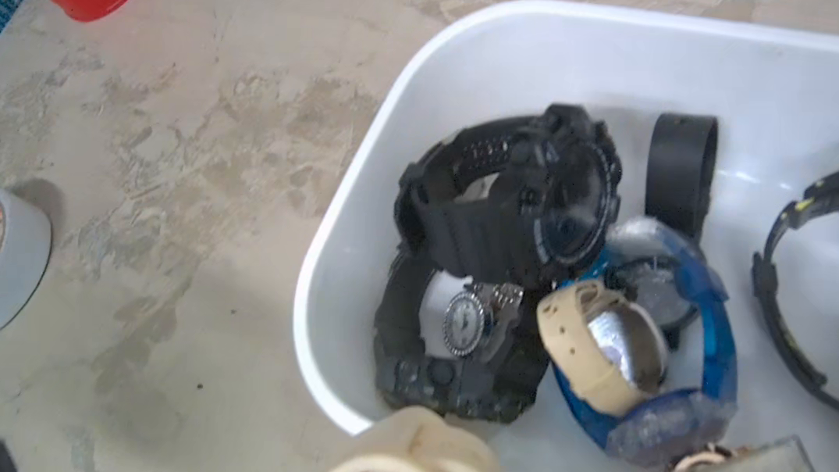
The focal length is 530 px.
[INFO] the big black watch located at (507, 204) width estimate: 8.0 cm
